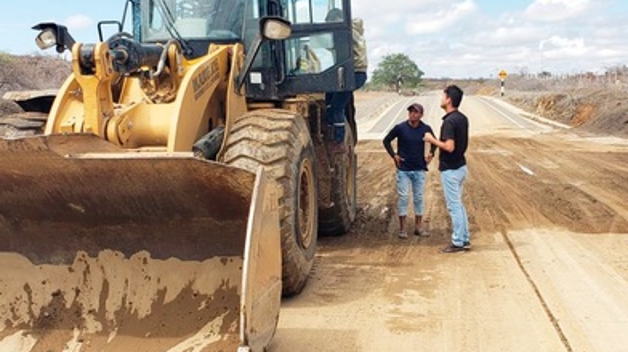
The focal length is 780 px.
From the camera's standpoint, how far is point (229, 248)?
525 cm

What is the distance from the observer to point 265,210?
4.64m

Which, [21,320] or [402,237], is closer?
[21,320]

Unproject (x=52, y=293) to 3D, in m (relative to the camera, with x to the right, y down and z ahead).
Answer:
(-1.74, 0.78, 5.27)

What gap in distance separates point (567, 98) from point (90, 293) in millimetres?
39336

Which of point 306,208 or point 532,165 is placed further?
point 532,165

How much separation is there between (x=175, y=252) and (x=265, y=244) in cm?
94

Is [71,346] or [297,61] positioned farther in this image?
[297,61]

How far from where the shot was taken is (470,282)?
275 inches

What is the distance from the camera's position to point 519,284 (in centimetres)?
690

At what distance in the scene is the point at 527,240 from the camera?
29.3ft

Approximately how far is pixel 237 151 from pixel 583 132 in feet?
85.6

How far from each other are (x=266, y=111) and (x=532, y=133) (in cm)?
2291

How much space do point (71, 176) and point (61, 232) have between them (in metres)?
0.56

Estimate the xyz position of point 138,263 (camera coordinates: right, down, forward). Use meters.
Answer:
(-1.18, 0.59, 5.34)

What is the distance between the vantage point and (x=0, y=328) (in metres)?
5.10

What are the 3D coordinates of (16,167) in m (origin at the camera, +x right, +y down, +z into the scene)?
(-1.88, -0.06, 5.00)

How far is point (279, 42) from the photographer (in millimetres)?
7643

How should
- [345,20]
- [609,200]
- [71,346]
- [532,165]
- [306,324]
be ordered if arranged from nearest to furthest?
[71,346] → [306,324] → [345,20] → [609,200] → [532,165]

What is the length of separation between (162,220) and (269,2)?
2955 mm

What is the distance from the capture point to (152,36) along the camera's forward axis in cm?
741

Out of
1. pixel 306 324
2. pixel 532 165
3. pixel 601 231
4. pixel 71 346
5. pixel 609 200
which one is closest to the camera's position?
pixel 71 346

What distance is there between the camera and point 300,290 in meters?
6.41
